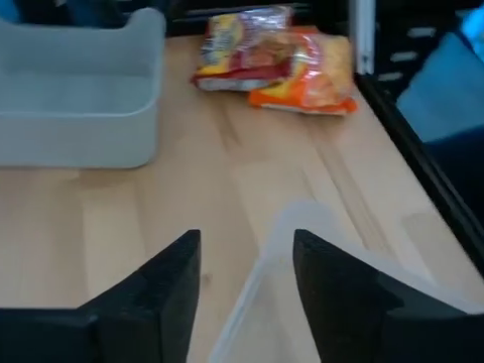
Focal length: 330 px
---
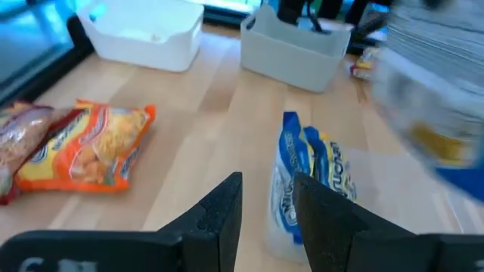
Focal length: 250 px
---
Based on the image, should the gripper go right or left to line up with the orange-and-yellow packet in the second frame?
left

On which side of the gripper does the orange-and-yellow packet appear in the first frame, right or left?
right

